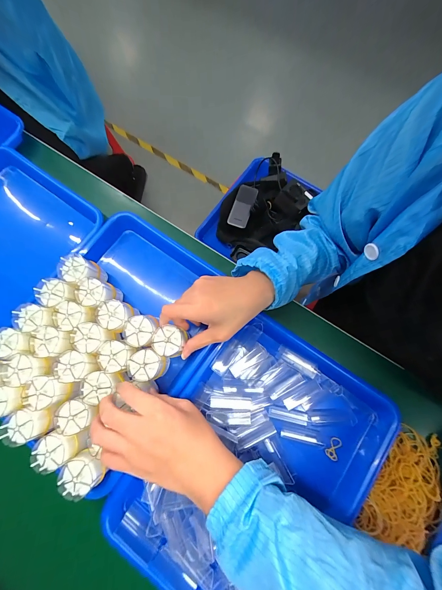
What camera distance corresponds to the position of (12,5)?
552mm

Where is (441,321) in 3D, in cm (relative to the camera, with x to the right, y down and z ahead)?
(20.9, 2.5, 22.7)

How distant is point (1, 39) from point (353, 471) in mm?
1117

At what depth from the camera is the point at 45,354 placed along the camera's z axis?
293mm

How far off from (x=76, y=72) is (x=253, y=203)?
0.739m

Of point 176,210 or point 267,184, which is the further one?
point 176,210

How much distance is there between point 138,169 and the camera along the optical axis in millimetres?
1218

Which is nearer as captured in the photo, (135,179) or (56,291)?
(56,291)

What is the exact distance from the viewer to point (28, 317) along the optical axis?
1.003 feet

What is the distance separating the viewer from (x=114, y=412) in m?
0.233

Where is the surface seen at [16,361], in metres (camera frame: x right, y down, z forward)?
(-0.255, 0.083, 0.298)

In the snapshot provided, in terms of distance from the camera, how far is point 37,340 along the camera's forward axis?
0.972 feet

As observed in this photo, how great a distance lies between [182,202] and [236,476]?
1335 mm

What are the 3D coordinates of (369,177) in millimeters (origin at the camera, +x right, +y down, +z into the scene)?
(167, -133, 270)

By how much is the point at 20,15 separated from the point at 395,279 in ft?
3.235

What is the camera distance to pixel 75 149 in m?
0.810

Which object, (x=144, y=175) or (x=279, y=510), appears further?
(x=144, y=175)

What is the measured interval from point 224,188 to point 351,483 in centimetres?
124.4

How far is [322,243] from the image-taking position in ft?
1.207

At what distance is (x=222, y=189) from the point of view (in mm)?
1253

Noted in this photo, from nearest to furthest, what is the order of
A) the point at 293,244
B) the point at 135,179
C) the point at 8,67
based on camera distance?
the point at 293,244 → the point at 8,67 → the point at 135,179

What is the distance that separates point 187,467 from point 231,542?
0.062 metres

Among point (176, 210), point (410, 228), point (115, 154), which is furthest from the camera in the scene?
point (176, 210)
